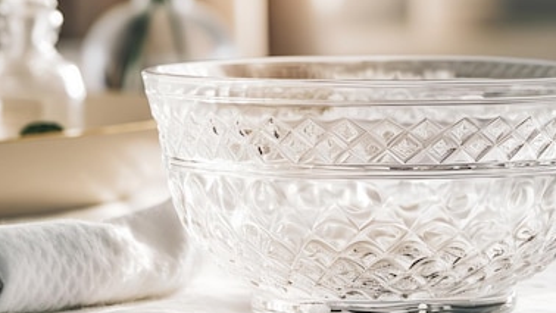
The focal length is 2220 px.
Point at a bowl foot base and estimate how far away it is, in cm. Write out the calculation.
Location: (384, 310)
Edge pixels: (252, 307), (511, 307)
Apparent size = 511 - 252 = 259 px
Actual size ≈ 10.4 cm
Distance = focal length × actual size / apparent size = 2220 × 10.4 / 259 = 89.1 cm
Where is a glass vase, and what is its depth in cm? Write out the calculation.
Location: (152, 33)
Edge pixels: (83, 66), (206, 6)
Apparent size = √((206 - 83)² + (66 - 6)²) = 137 px
Actual size ≈ 12.0 cm
Distance = focal length × actual size / apparent size = 2220 × 12.0 / 137 = 194.5 cm
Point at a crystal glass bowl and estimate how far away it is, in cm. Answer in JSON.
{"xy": [381, 177], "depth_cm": 87.3}
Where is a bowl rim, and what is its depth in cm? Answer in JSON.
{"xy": [421, 85], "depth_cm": 86.1}
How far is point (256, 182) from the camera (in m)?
0.890
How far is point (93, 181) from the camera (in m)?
1.198
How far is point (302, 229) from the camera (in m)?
0.879
